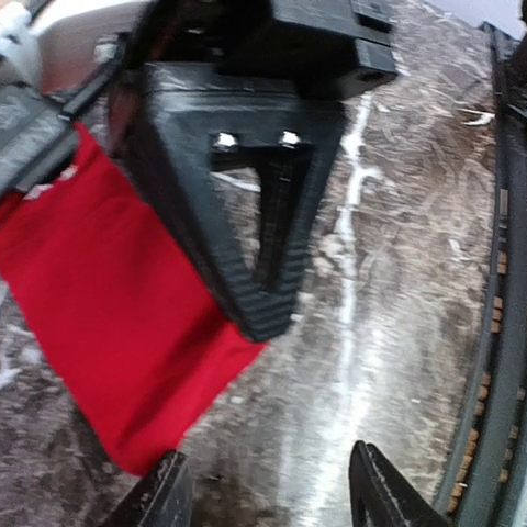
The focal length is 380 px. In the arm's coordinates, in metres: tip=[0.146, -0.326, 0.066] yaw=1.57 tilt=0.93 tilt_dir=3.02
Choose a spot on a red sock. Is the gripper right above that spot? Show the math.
Red sock: pixel (125, 321)
Spot straight below the gripper: (247, 460)
Error right in the picture: about -0.053 m
Error up in the picture: about 0.056 m
Picture right, in the arm's axes = (cos(yaw), sin(yaw)) = (cos(1.57), sin(1.57)) = (0.001, 1.000)
Picture up, in the arm's axes = (-sin(yaw), cos(yaw)) = (-1.000, 0.001)
Move = error right * picture right + error up * picture up = -0.053 * (0.001, 1.000) + 0.056 * (-1.000, 0.001) = (-0.056, -0.053) m
Target = tip + move = (0.146, -0.326) + (-0.056, -0.053) = (0.090, -0.379) m
Distance to move = sqrt((-0.056)^2 + (-0.053)^2) = 0.077 m
Lined up (within 0.02 m)? 0.077 >= 0.02, so no
